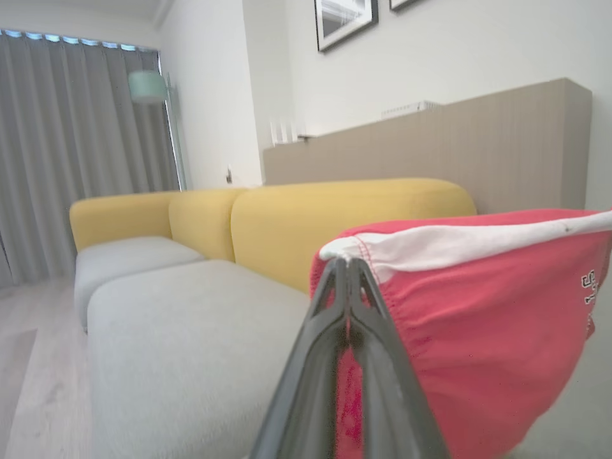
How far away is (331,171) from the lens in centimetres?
136.1

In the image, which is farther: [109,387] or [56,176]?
[56,176]

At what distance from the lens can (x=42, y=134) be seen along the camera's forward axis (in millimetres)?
2780

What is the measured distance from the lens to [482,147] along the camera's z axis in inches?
31.98

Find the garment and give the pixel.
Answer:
(479,319)

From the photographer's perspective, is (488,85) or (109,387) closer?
(109,387)

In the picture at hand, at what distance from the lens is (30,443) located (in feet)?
3.020

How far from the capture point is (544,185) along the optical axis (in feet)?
2.286

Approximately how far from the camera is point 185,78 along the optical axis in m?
2.669

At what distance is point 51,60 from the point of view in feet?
9.125

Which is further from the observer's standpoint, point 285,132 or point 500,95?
point 285,132

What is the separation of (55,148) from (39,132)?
157mm

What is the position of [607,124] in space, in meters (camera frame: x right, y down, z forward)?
(0.837, -0.298, 0.761)

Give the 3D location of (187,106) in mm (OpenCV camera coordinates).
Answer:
(-979, -1026, 2765)

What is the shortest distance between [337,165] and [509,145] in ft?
2.279

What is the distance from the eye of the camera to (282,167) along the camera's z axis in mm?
1688

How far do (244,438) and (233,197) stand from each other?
126.3 cm

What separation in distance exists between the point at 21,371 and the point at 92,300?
1.709ft
